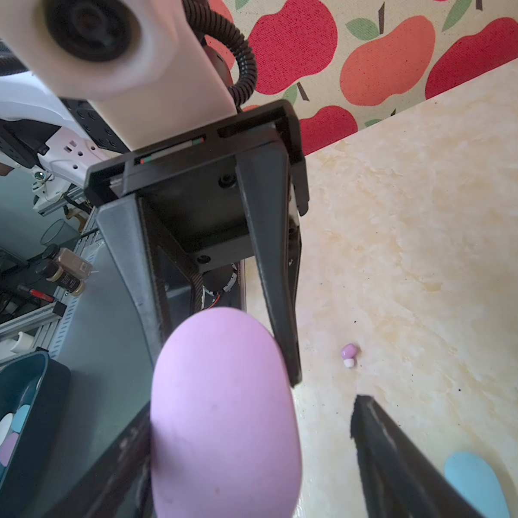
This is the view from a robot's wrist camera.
- the lilac oval plastic charging case @ column 224, row 425 lateral position vs fingertips: left by 0.009 m
- the lilac oval plastic charging case @ column 224, row 425 distance from lens: 0.079 m
